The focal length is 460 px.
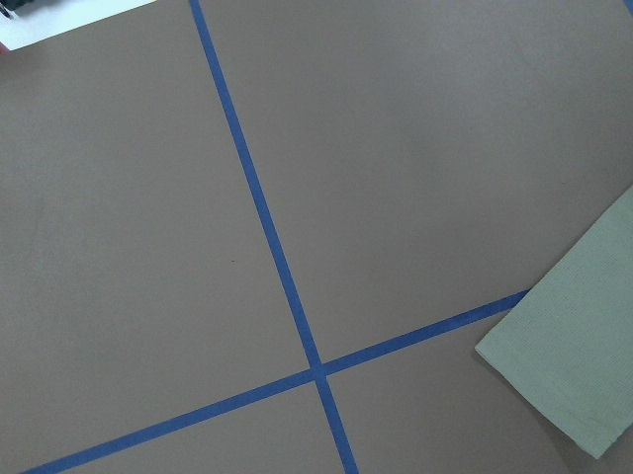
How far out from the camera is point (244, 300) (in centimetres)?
39.2

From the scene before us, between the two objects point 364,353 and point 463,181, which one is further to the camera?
point 463,181

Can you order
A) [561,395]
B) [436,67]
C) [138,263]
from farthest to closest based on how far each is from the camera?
[436,67] → [138,263] → [561,395]

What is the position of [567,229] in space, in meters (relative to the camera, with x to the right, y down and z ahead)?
(0.213, -0.009, 0.392)

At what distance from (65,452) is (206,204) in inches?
9.21

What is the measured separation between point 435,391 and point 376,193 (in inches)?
6.82

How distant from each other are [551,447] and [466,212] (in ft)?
0.649

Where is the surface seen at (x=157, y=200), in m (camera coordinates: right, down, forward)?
(-0.144, -0.035, 0.416)

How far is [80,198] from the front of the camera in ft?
1.379

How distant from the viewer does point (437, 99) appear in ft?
1.393

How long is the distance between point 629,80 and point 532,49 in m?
0.091

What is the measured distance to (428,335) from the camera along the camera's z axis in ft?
1.244

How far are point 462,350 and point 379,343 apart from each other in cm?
6.7

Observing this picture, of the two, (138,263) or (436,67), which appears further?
(436,67)

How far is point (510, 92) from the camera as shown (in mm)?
423

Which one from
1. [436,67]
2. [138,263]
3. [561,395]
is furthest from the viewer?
[436,67]

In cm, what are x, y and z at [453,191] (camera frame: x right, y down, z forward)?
(12.0, -4.3, 40.5)

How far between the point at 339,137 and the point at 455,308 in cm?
18.2

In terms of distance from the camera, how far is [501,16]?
0.440m

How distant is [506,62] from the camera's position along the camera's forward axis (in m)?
0.429

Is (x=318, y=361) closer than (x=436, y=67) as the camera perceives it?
Yes

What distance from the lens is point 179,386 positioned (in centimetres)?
38.0

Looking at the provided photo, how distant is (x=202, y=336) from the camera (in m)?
0.388
